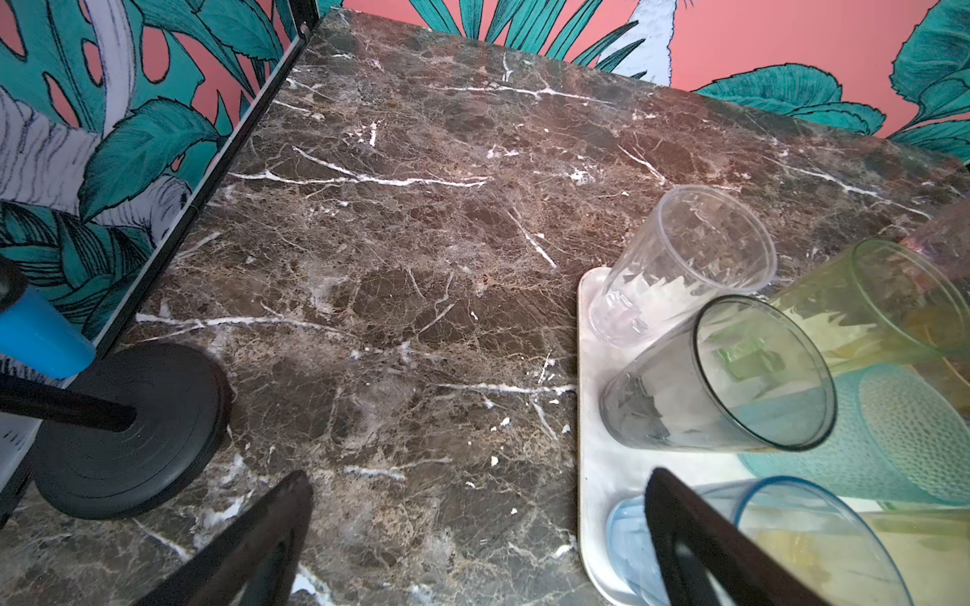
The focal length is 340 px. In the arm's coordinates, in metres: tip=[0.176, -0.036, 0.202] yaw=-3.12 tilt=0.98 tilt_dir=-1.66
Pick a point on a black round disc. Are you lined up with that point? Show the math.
Black round disc: at (102, 474)
Spot straight below the gripper: (434, 490)
Gap right in the picture: about -0.222 m
Gap up in the picture: about 0.009 m
Picture right, in the arm's axes = (cos(yaw), sin(yaw)) = (cos(-3.12), sin(-3.12)) = (-1.000, -0.022)
Picture up, in the arm's axes = (-sin(yaw), cos(yaw)) = (0.022, -1.000)
Move = gap right * picture right + gap up * picture up = -0.222 * (-1.000, -0.022) + 0.009 * (0.022, -1.000) = (0.222, -0.004) m
New position = tip + move = (0.176, -0.036) + (0.222, -0.004) = (0.398, -0.040) m
Distance to move = sqrt(0.222^2 + (-0.004)^2) = 0.222 m
Lined up (within 0.02 m)? 0.222 >= 0.02, so no
